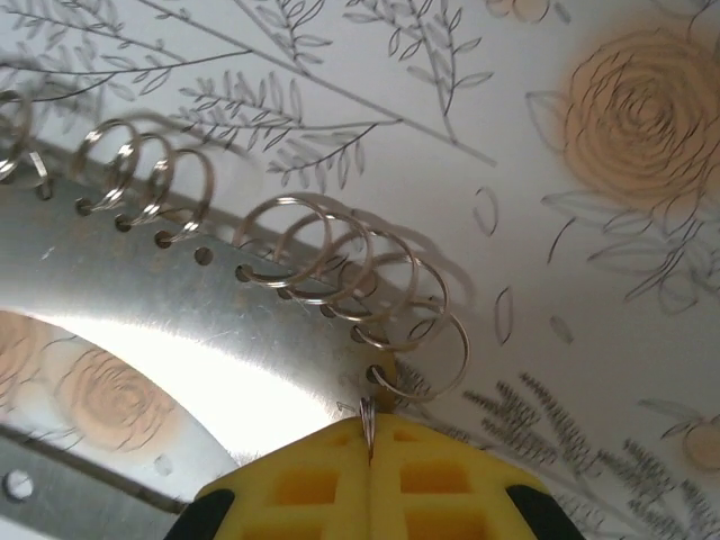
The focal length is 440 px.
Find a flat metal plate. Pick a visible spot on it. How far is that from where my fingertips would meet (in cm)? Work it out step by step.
Where the fingertips would meet: pixel (368, 437), depth ≈ 9.3 cm
Flat metal plate: pixel (215, 326), depth ≈ 10.2 cm
Ahead = object depth − fingertip depth = 10.2 − 9.3 = 0.9 cm
Right of the fingertips ≈ -3.6 cm
Down from the fingertips ≈ -2.2 cm
Total distance = √(ahead² + right² + down²) = √(0.9² + (-3.6)² + (-2.2)²) = 4.3 cm
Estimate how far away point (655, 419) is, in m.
0.101
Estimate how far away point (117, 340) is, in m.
0.104
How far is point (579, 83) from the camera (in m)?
0.102
